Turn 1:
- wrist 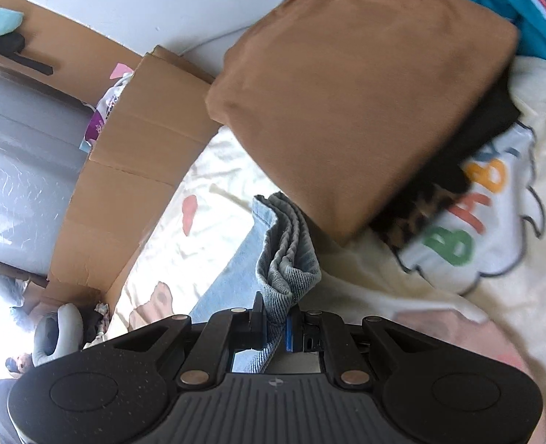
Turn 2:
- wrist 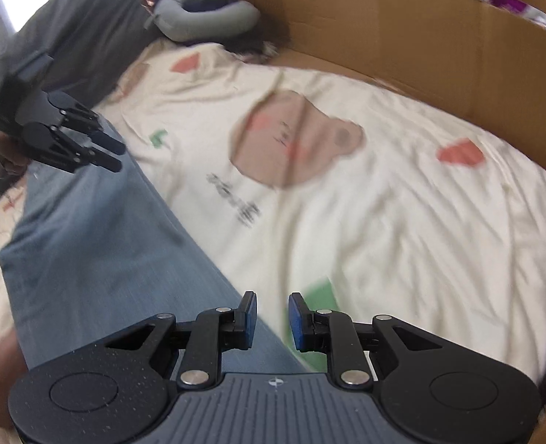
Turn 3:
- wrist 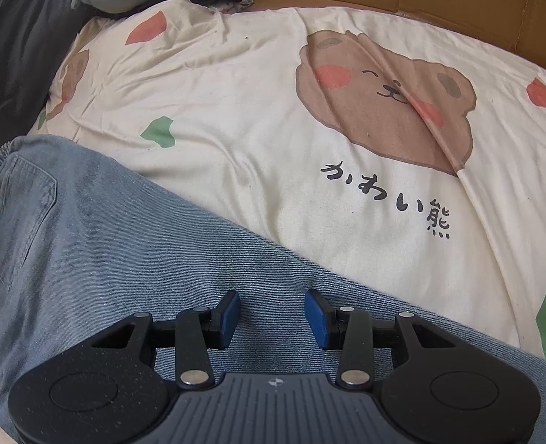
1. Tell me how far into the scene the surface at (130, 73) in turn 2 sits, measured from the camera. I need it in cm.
56.9 cm
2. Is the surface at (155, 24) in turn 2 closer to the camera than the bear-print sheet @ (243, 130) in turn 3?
No
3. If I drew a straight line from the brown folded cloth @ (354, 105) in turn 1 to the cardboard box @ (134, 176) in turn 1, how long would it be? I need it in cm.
45.2 cm
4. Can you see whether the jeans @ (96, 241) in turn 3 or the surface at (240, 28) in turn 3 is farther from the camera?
The surface at (240, 28) in turn 3
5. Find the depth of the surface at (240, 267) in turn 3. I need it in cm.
16.6 cm
